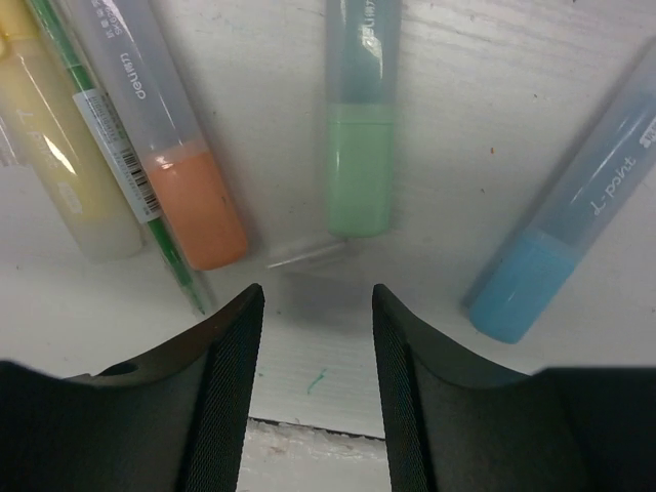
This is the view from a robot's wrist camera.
The side offset from the fingertips to the green marker near (363, 26) works out to 0.7 in right.
The lateral shift required before the jaws line up with the blue marker near (616, 158) is 4.0 in right.
The blue marker near (616, 158) lies ahead of the gripper tips, along the gripper axis, by 1.1 in.
